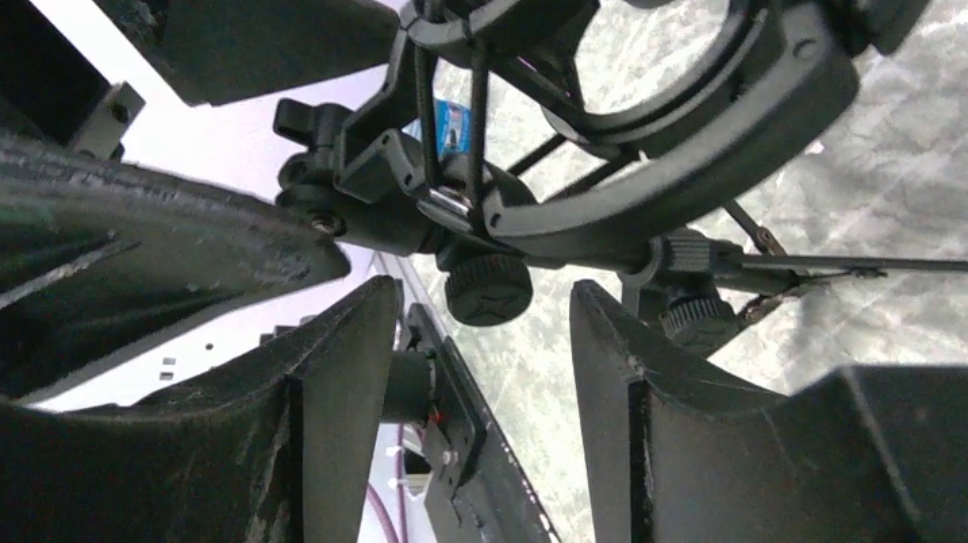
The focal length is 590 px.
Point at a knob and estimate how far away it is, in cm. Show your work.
Pixel: (490, 280)
Opposite edges: (446, 290), (531, 290)
Size in pixels = 531 - 446 = 85 px
Physical size ≈ 2.2 cm
Distance from the camera = focal length × physical size / size in pixels = 590 × 2.2 / 85 = 15.3 cm
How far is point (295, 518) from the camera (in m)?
0.078
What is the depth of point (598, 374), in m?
0.098
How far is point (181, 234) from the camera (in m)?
0.101
